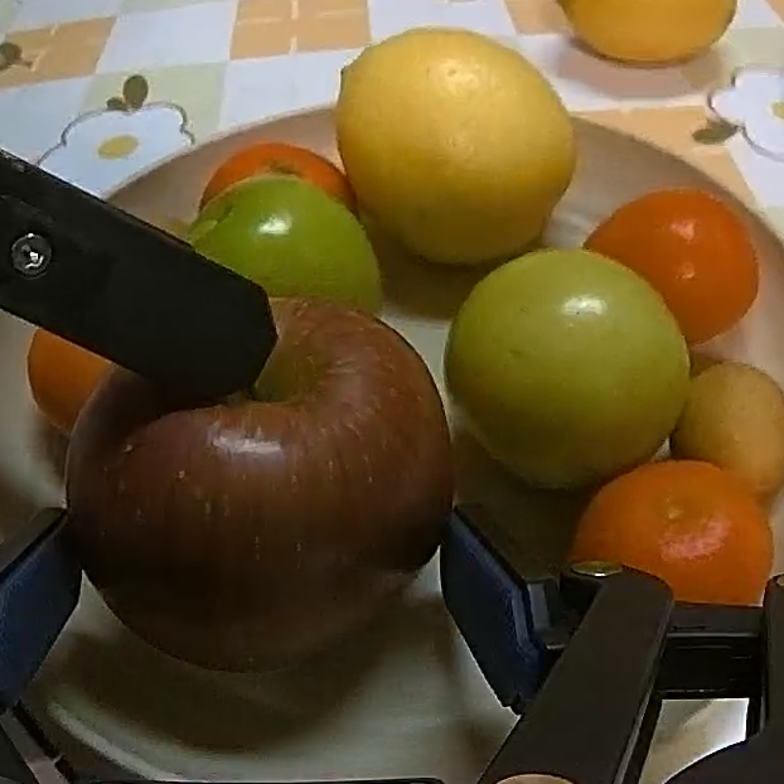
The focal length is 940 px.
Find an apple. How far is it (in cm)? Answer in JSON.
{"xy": [243, 533], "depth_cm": 11.7}
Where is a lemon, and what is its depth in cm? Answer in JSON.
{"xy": [454, 135], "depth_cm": 20.9}
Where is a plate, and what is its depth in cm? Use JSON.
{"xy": [398, 703], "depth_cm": 15.5}
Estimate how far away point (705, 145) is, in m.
0.268
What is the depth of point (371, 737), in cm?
14.9
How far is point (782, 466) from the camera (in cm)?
15.7
